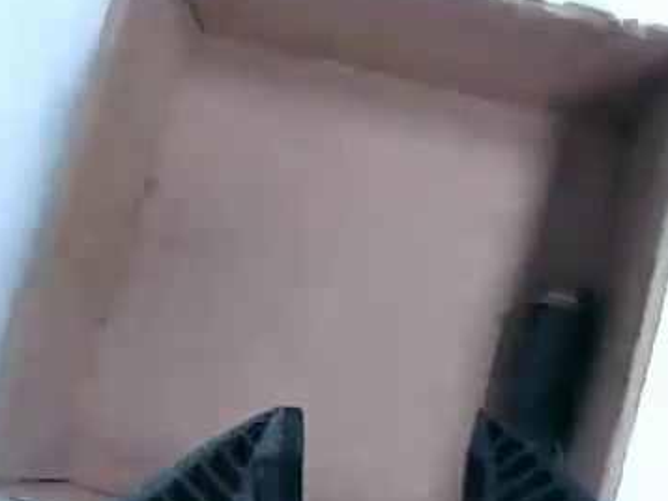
**Question:** Tell me the distance from the camera to the surface at <607, 350>.
**Answer:** It's roughly 212 millimetres from the lens.

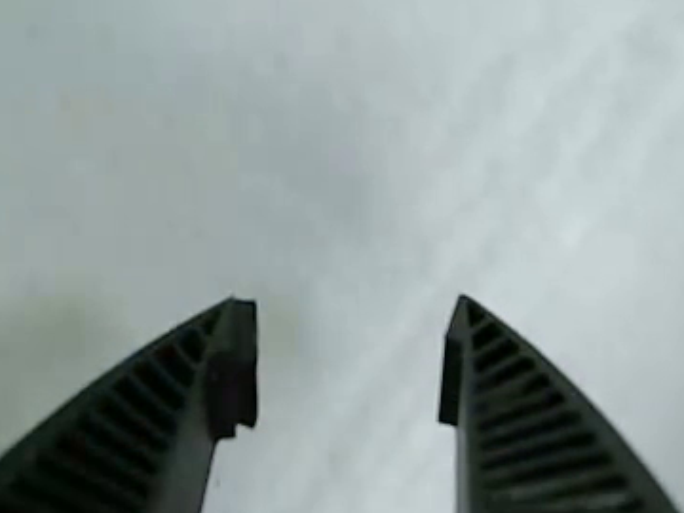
**Question:** Tell me the distance from the camera to the surface at <616, 316>.
**Answer:** It's roughly 157 millimetres from the lens.

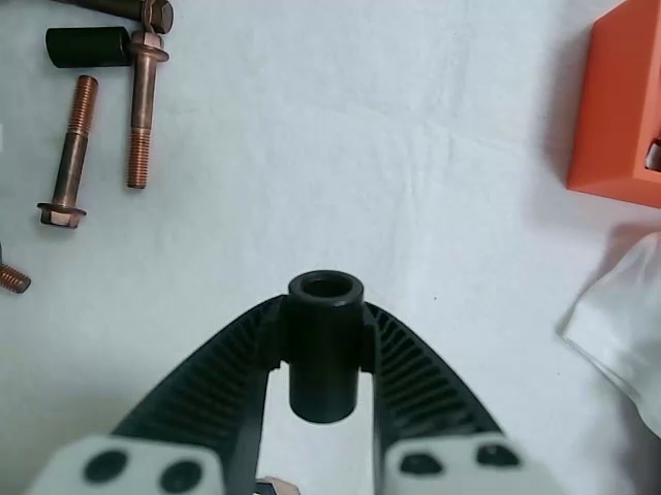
**Question:** Tell me the distance from the camera to the surface at <174, 143>.
**Answer:** It's roughly 239 millimetres from the lens.

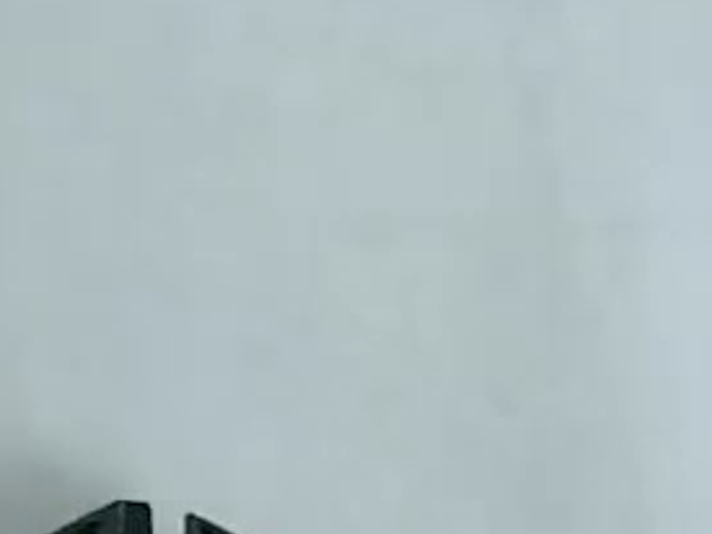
**Question:** Tell me the distance from the camera to the surface at <195, 71>.
**Answer:** It's roughly 148 millimetres from the lens.

